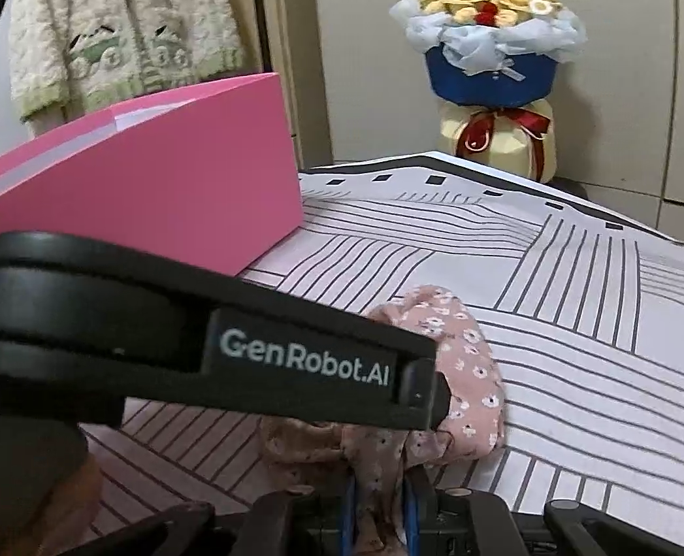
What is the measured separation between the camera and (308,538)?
0.278ft

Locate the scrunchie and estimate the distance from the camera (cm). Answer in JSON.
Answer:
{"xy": [378, 498], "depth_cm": 11.8}

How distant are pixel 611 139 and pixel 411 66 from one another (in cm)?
41.0

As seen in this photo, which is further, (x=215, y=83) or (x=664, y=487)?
(x=215, y=83)

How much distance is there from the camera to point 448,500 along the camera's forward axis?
0.305 ft

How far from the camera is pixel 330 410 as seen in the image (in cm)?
8.1

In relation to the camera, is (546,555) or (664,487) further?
(664,487)

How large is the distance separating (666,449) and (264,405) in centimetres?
16.4

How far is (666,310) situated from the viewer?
8.81 inches

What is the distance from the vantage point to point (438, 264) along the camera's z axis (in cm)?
28.3

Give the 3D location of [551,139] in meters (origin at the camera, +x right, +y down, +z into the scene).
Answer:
(0.322, -0.231, 0.703)

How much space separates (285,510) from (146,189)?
18.7 cm

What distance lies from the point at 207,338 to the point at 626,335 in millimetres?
212

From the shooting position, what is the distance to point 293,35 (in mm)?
1141

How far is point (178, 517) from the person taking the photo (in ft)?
0.256

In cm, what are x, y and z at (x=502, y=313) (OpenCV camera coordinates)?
(7.9, 1.6, 23.1)

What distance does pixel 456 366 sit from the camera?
0.149m

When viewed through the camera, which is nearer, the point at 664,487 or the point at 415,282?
the point at 664,487
